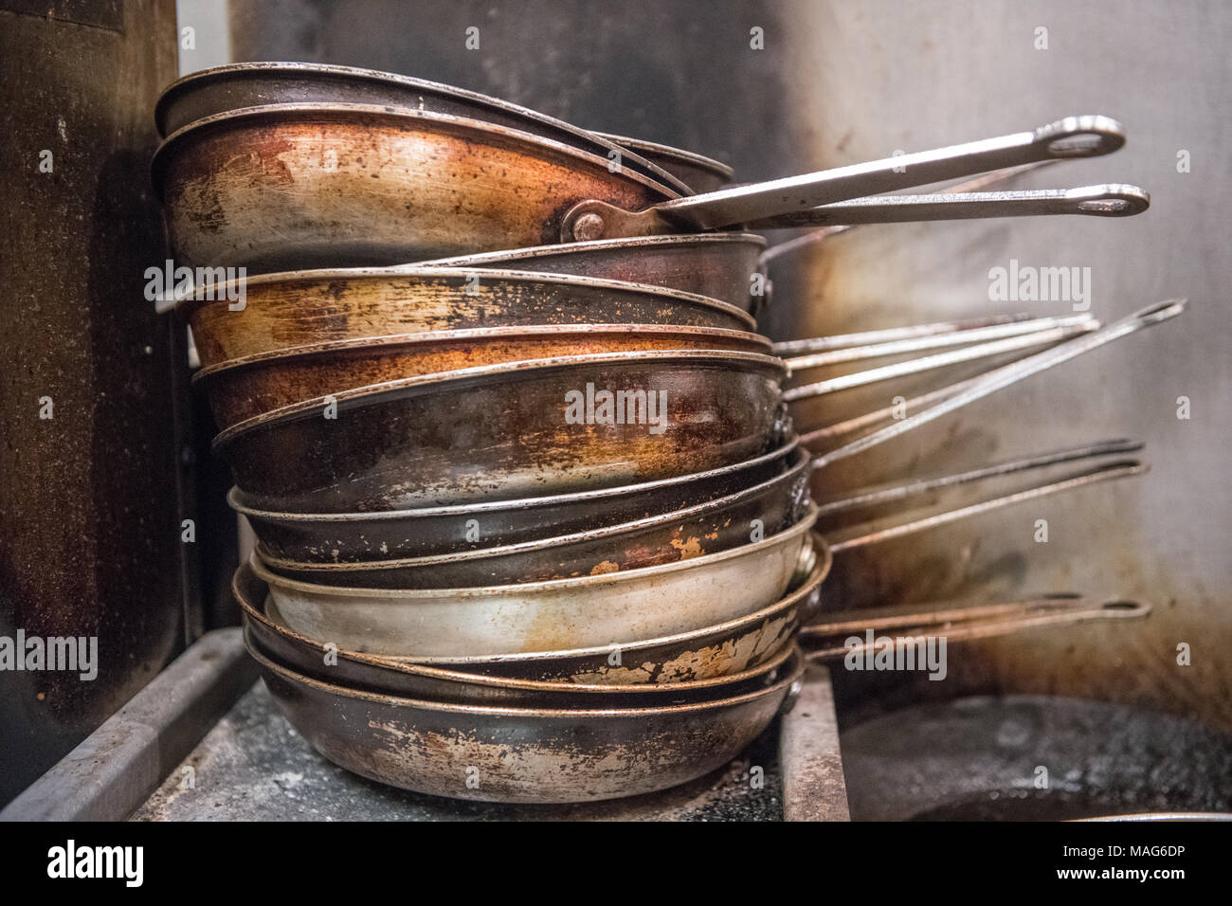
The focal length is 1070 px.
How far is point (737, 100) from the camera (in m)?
0.723
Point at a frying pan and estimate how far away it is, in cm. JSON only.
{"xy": [485, 185], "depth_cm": 50.1}
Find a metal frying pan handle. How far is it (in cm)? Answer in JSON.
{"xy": [842, 184], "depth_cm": 48.2}
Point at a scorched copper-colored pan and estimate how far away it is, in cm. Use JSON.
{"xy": [493, 517], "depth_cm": 48.9}
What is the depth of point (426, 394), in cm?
48.1
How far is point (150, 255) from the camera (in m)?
0.633
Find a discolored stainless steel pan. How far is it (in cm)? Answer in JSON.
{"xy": [571, 662], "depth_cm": 49.4}
